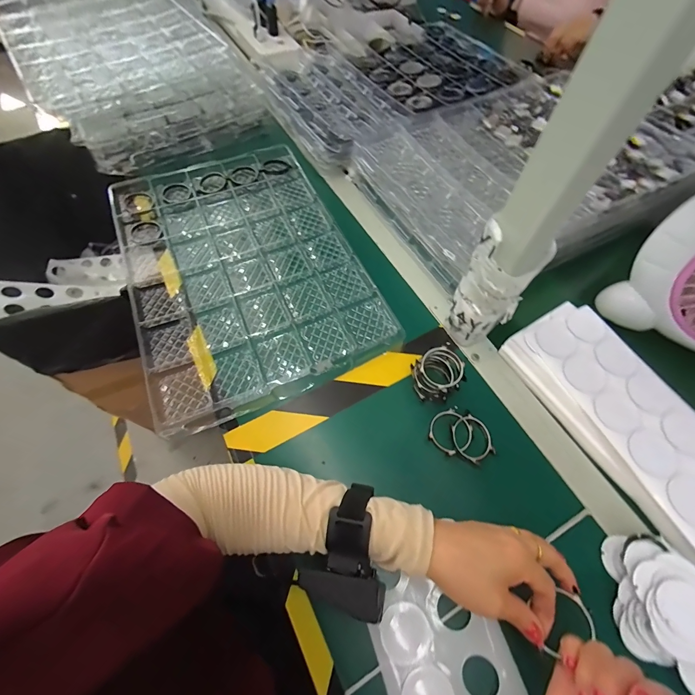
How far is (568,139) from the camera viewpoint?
8.55 inches

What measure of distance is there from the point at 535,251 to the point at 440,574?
27.3cm

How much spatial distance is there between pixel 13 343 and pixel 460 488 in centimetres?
76.5

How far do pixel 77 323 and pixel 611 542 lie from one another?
0.854m

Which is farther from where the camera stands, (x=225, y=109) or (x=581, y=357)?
(x=225, y=109)

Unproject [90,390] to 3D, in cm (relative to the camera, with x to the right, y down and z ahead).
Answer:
(-58.4, 9.7, 75.6)

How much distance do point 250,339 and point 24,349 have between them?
50.8cm

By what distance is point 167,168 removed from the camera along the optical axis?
1.897 ft

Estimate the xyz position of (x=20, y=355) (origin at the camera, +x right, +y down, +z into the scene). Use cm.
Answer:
(-60.7, 1.5, 61.7)

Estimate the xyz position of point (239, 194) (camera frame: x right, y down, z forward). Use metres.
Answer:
(-0.176, -0.248, 0.540)

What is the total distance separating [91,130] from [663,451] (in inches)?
33.58

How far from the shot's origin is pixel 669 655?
0.269m

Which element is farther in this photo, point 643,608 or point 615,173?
point 615,173

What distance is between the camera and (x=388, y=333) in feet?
1.395

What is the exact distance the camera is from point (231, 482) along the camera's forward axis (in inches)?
11.13

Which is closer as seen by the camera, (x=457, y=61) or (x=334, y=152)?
(x=334, y=152)

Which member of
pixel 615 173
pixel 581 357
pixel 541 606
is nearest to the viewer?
pixel 541 606

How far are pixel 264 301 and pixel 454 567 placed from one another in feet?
1.178

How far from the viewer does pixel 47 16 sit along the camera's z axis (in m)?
0.623

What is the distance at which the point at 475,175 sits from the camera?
49.6 cm

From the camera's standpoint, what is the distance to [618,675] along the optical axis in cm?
20.4

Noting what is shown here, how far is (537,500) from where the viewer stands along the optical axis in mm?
339

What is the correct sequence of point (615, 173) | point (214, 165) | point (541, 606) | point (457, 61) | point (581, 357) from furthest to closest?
point (457, 61) → point (214, 165) → point (615, 173) → point (581, 357) → point (541, 606)
